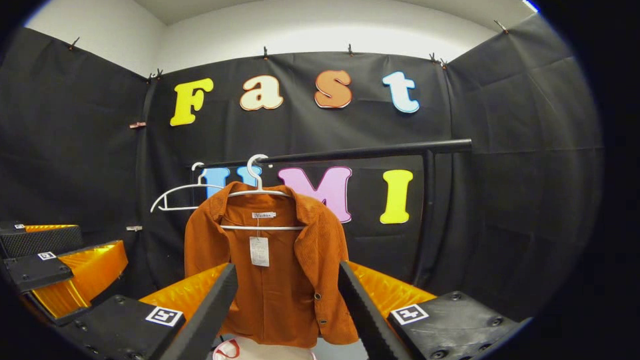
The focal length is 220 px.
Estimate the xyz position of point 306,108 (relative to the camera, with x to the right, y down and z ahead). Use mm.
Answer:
(-61, -417, 1050)

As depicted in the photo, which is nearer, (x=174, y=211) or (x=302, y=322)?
(x=302, y=322)

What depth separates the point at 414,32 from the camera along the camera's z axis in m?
1.310

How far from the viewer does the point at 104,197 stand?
2.383 feet

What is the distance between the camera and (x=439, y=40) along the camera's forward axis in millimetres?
1303

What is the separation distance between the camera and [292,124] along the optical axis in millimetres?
1046

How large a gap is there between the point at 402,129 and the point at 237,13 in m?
1.781

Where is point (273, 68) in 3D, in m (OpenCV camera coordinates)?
(-0.244, -0.723, 1.043)

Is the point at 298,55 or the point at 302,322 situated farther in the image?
the point at 298,55

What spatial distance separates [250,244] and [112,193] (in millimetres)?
991

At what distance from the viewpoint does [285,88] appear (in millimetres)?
1045

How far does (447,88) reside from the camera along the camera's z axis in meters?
1.104

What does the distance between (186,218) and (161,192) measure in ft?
0.723

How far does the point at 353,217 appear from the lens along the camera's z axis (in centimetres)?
105.2

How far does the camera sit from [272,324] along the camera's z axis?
0.516 metres

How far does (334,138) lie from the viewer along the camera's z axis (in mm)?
1058

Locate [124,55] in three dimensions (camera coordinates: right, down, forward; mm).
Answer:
(-1395, -1044, 781)

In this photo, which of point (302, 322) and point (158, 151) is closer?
point (302, 322)

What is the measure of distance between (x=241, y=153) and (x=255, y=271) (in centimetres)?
71.8

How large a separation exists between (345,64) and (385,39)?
25.72 inches

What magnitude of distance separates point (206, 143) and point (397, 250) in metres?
1.233
